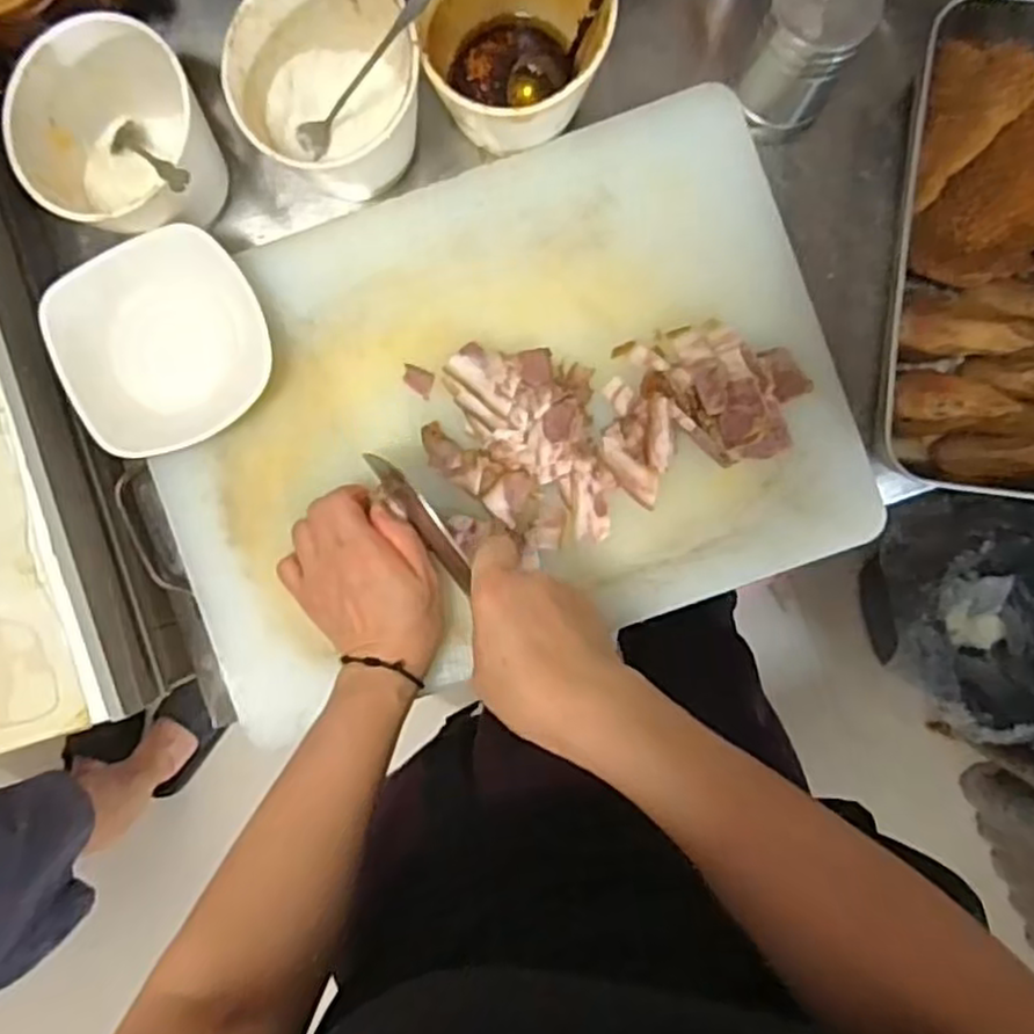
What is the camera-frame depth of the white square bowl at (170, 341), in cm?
52.4
